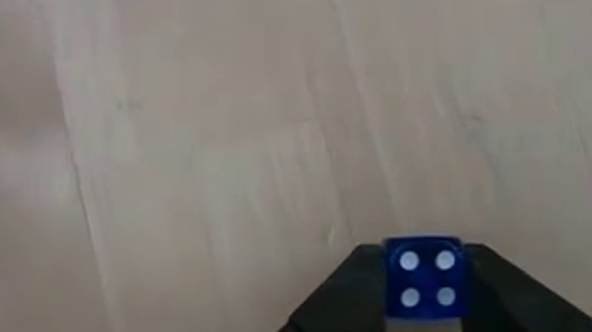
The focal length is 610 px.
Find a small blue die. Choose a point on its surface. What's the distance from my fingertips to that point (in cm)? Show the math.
Where the fingertips would meet: at (413, 271), depth ≈ 11.0 cm
Small blue die: at (425, 278), depth ≈ 10.5 cm
Ahead = object depth - fingertip depth = 10.5 - 11.0 = -0.5 cm
Right of the fingertips ≈ 0.2 cm
Down from the fingertips ≈ 0.1 cm
Total distance = sqrt(ahead^2 + right^2 + down^2) = sqrt((-0.5)^2 + 0.2^2 + 0.1^2) = 0.5 cm
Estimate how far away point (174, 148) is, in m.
0.124
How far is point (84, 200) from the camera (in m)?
0.122
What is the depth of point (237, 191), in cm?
12.4
